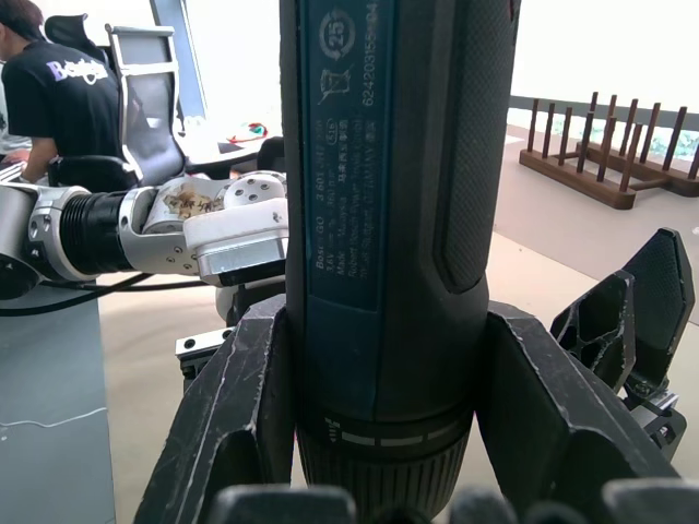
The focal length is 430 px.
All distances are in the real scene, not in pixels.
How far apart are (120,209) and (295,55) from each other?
25.5cm

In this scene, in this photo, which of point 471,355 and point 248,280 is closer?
point 471,355

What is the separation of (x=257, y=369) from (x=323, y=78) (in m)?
0.044

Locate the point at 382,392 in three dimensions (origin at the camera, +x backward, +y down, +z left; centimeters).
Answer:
(-7.2, 2.2, -0.5)

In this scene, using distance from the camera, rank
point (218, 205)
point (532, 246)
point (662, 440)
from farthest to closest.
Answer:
point (532, 246)
point (218, 205)
point (662, 440)

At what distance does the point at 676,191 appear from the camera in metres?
0.530

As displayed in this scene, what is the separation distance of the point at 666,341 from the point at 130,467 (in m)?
0.267

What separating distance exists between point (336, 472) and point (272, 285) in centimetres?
13.4

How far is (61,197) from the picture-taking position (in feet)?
0.929

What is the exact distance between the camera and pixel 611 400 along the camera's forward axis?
2.37 inches

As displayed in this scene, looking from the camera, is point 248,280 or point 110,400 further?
point 110,400

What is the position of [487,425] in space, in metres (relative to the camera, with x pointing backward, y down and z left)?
(-0.083, 0.032, -0.026)

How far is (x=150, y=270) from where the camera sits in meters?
0.289

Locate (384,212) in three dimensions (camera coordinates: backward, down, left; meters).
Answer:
(-0.062, -0.007, -0.005)

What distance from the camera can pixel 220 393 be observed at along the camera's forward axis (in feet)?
0.204

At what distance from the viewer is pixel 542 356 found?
67 mm

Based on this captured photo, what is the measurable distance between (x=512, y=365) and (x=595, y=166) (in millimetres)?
650

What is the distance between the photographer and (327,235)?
0.066 metres

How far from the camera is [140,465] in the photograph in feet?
0.774

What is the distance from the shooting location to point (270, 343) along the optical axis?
0.235 feet

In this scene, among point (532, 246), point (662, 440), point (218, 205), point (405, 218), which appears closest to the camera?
point (405, 218)

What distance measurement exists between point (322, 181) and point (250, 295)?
145 mm

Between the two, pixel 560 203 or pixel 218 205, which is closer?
pixel 218 205
